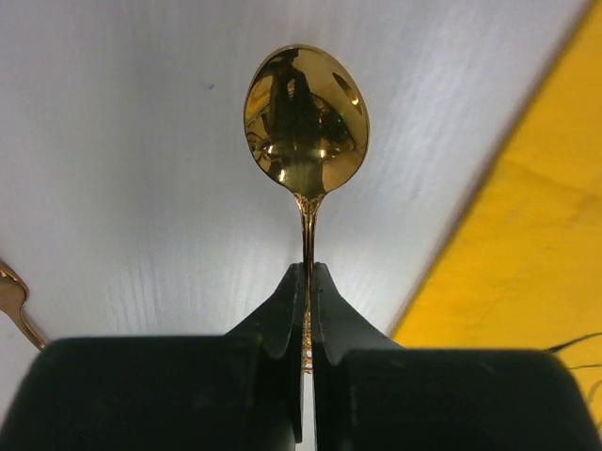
Guess how far the spot at pixel column 177, row 303 is from the lens. In centimetres, please.
17.8cm.
If you stretched a string from the spot at pixel column 375, row 100 straight to the spot at pixel column 585, row 69, how long would it be, in centimetres?
7.0cm.
In this image, is the spot at pixel column 397, row 79 over 20cm away from the camera?
No.
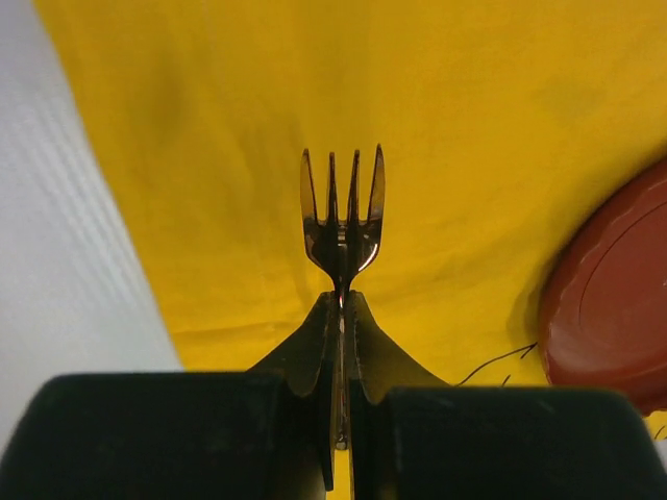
Guess how far the spot at pixel column 388, row 325 is from the lens. In centimetres, please.
19.8cm.
If you stretched a string from the spot at pixel column 250, row 483 straight to the spot at pixel column 20, row 72, how long would it be, in centimetres?
14.3cm.
In this image, is the spot at pixel column 574, row 220 over 34cm away from the camera?
No.
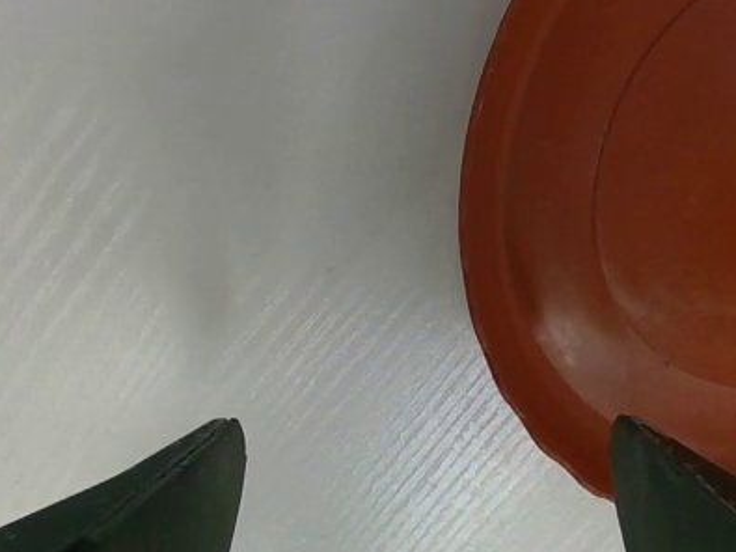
Guess how far the spot at pixel column 293, row 331 is from the lens. In centimetres, please.
17.3cm.
If you stretched a string from the spot at pixel column 185, row 493 straight to the spot at pixel column 56, row 321, how long would it be, in centimetres?
7.4cm.
In this image, is the spot at pixel column 287, row 27 over 9.5cm away from the camera?
Yes.
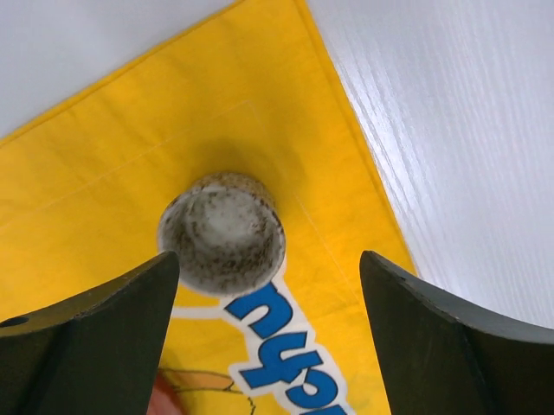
Guess how far the spot at pixel column 335, row 299 is from the lens. In centimetres, please.
24.9cm.
If you stretched a string from the spot at pixel column 335, row 299 straight to the spot at pixel column 221, row 323, how long would it be, in centimetres?
8.8cm.
In this image, is the spot at pixel column 151, row 177 over 8.7cm away from the camera?
Yes.
